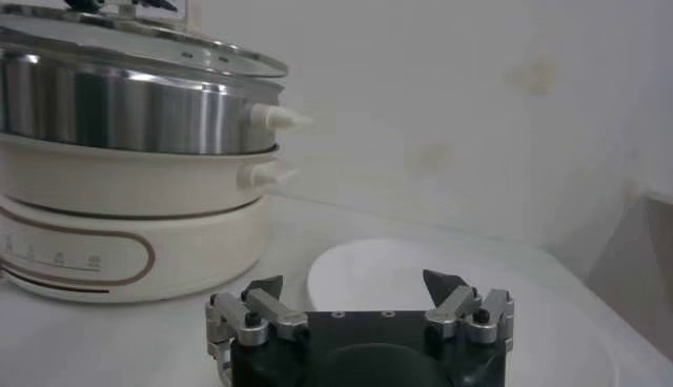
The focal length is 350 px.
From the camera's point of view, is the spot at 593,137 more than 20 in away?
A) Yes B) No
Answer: A) Yes
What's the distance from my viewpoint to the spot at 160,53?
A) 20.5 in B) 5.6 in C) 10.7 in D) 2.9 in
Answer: C) 10.7 in
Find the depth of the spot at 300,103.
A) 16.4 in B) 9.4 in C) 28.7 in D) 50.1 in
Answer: C) 28.7 in
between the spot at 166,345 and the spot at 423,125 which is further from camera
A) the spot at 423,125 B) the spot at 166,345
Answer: A) the spot at 423,125
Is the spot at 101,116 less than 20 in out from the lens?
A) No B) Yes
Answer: B) Yes
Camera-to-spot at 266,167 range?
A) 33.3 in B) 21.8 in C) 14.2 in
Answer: C) 14.2 in
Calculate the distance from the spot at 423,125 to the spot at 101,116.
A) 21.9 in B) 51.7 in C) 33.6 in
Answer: A) 21.9 in
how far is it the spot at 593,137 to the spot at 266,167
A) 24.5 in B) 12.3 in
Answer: A) 24.5 in
